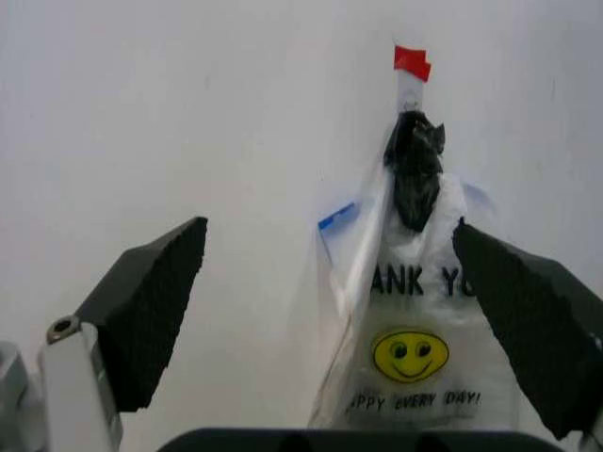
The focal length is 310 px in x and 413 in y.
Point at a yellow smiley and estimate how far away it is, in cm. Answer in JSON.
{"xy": [407, 357], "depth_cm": 43.8}
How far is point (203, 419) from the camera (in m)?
0.549
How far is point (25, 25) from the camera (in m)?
0.427
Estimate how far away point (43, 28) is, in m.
0.430
